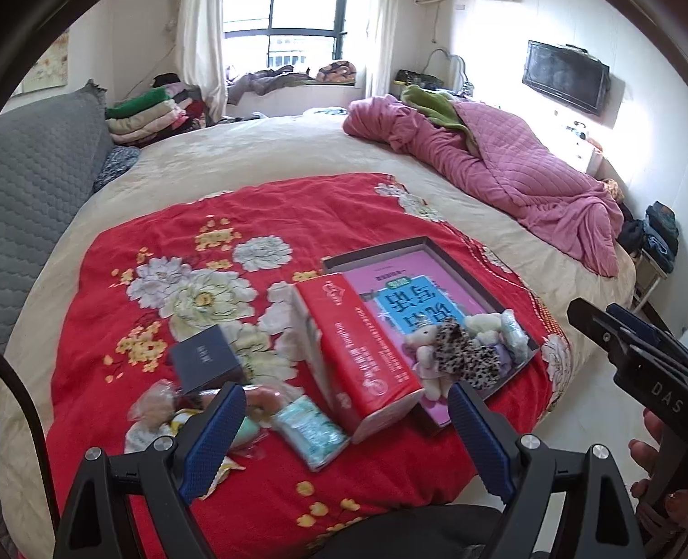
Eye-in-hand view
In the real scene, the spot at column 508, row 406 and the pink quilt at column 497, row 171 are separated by 31.4 inches, point to point.
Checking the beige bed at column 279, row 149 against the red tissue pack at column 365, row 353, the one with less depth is the red tissue pack.
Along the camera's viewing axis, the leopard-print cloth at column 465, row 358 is 11.6 inches out.
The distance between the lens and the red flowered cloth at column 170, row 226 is 21.4 inches.
